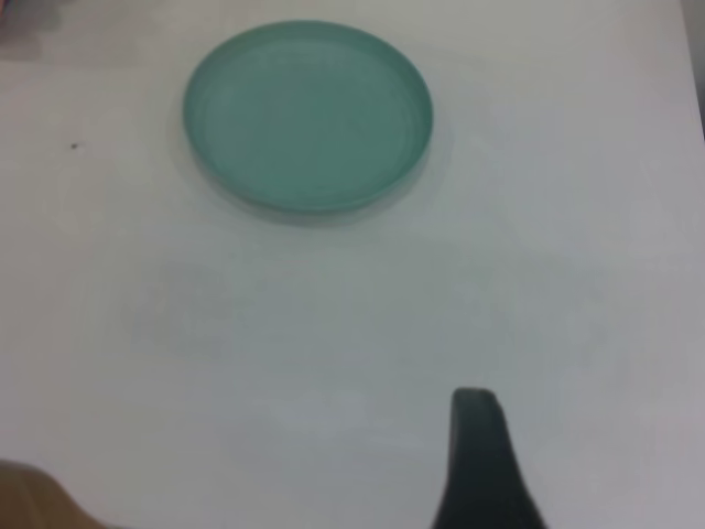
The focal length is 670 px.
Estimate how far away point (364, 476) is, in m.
0.424
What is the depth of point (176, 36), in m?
0.612
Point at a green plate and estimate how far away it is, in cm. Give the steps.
Pixel: (308, 116)
Opposite edges: (183, 116), (433, 116)
Apparent size = 433 − 183 = 250 px
Actual size ≈ 20.6 cm
Depth = focal length × actual size ÷ apparent size = 670 × 20.6 ÷ 250 = 55.2 cm
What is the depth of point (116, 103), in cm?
56.8
